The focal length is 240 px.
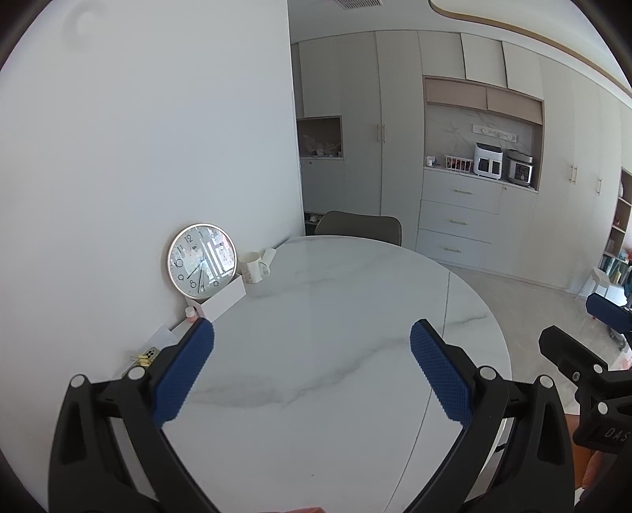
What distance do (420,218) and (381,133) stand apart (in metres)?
0.893

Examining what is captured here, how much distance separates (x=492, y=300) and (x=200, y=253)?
2220 mm

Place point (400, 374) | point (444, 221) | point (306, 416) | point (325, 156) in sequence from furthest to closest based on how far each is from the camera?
point (325, 156), point (444, 221), point (400, 374), point (306, 416)

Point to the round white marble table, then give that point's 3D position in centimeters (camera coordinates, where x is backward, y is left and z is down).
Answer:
(336, 316), at (-74.0, -7.5, 18.1)

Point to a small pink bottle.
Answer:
(190, 314)

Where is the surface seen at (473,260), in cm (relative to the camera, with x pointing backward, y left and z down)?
(-207.0, -162.4, 2.3)

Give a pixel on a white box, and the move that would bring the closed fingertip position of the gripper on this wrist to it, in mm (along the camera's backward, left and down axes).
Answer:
(221, 298), offset (-619, 295, 98)

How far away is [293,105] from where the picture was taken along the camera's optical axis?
3.459ft

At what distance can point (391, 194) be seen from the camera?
86.88 inches

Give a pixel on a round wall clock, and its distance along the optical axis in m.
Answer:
(202, 259), 0.728 m

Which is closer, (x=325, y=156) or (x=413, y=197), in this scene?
(x=413, y=197)

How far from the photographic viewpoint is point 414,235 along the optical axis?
2.283 metres

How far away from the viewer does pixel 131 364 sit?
54.8 centimetres

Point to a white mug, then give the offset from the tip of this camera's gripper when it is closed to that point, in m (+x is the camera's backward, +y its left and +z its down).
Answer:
(251, 267), offset (-0.734, 0.220, 0.001)

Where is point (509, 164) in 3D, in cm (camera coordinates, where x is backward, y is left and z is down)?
(-156.9, -181.6, -86.0)

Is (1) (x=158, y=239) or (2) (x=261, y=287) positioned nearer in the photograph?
(1) (x=158, y=239)

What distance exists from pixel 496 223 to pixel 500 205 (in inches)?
6.88

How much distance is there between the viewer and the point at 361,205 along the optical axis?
2.420m

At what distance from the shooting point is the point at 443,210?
202.8cm

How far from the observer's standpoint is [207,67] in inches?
22.80

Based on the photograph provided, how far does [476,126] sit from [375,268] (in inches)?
77.42

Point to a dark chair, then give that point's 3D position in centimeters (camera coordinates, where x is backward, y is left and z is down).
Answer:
[360, 227], at (-123.2, -24.6, -15.7)

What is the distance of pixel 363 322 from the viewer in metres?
0.708
